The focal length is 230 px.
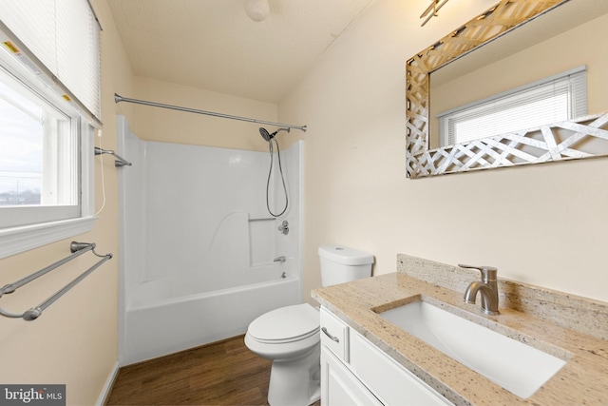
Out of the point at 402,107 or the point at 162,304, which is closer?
the point at 402,107

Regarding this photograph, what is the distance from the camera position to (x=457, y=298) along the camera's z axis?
0.88 metres

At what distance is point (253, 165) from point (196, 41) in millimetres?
1265

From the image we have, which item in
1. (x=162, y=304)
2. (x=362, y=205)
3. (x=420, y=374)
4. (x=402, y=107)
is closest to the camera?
(x=420, y=374)

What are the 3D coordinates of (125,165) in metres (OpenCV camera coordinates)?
(-1.35, -0.28, 1.74)

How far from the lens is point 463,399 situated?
0.44 m

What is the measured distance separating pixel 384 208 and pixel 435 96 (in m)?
0.59

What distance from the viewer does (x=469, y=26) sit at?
898 mm

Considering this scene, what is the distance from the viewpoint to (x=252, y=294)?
2.12 meters

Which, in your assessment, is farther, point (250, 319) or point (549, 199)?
point (250, 319)

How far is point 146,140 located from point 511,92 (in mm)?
2701

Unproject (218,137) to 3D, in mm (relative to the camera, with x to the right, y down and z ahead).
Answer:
(-959, -731, 2547)

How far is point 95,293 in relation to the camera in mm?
1259

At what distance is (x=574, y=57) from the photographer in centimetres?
66

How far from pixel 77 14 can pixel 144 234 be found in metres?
1.70

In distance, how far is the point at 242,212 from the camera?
2639 mm

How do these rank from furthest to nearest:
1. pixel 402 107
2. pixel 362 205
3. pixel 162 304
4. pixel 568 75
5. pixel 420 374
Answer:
1. pixel 162 304
2. pixel 362 205
3. pixel 402 107
4. pixel 568 75
5. pixel 420 374

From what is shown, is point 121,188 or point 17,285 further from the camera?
point 121,188

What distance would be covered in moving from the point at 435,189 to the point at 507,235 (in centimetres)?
31

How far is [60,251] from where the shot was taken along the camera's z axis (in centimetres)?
90

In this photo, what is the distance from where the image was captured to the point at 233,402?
54.4 inches

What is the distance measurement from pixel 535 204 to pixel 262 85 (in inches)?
92.2

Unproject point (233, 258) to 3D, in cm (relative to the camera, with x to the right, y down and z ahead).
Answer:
(-78, 61, 253)
